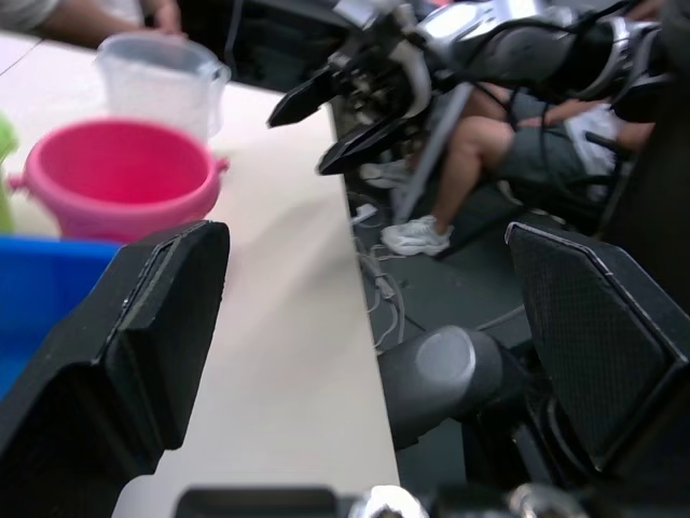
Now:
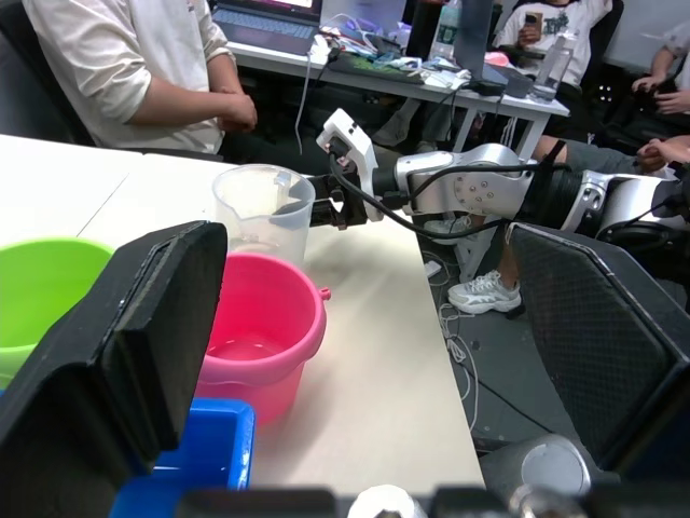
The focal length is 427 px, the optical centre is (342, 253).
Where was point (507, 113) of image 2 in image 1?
hidden
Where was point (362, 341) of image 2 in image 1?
[271, 235]
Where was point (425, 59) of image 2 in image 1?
out of view
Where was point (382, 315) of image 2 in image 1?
[293, 214]
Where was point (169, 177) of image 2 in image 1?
[72, 70]
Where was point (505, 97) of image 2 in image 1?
hidden
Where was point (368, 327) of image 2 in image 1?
[278, 224]
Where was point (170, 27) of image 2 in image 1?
out of view
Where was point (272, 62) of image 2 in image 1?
out of view
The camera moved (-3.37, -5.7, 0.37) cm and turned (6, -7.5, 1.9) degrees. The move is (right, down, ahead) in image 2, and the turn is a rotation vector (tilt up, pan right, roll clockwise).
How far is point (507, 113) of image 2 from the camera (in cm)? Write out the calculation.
In image 1: hidden, so can't triangulate
Depth by eye: about 115.2 cm
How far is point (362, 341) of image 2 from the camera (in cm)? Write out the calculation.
In image 1: (271, 235)
Lens distortion: small
Corrected for the turn = (271, 235) rotated by (-6, 7.5, -1.9) degrees = (328, 281)
Shift in y = 281 - 341 = -60 px
Pixels from centre = 281 - 253 = 28 px
Depth = (focal length * move down - pixels from centre * move ahead) / shift = (427 * (-5.7) - 28 * 0.37) / (-60) = (-2433.9 - 10.36) / (-60) = -2444.26 / (-60) = 40.7 cm
